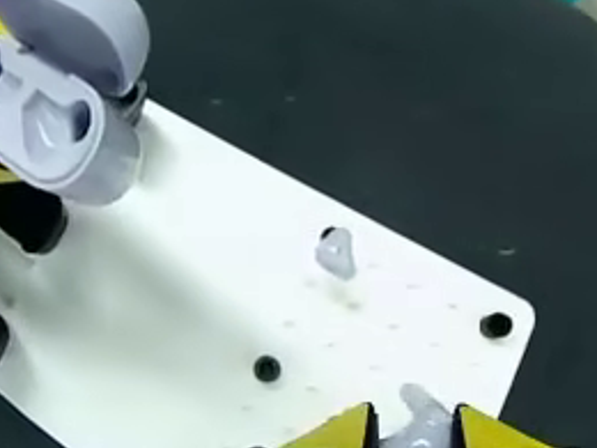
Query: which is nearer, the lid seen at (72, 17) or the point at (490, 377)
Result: the lid seen at (72, 17)
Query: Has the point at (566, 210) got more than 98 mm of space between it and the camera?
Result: yes
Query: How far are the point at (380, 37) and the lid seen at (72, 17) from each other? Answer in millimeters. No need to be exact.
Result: about 215 mm
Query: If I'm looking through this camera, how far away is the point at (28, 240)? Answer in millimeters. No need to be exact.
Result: about 190 mm
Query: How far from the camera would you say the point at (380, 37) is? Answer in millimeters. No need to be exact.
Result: about 261 mm
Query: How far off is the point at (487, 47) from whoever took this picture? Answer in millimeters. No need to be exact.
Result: about 263 mm
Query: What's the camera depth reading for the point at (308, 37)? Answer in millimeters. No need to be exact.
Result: about 259 mm
